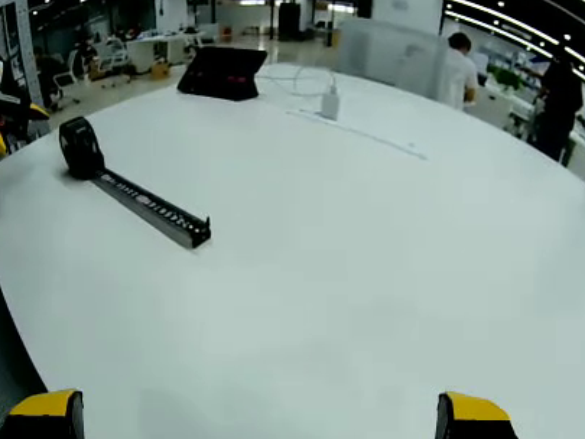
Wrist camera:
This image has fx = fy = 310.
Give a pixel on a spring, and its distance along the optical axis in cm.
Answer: Spring not found.
Find the tape measure. Give the pixel, then the depth in cm.
Answer: <80, 148>, 35.2 cm
Tell me how far it is between the surface at <272, 46> and the surface at <330, 225>.
Answer: Approximately 516.7 cm.
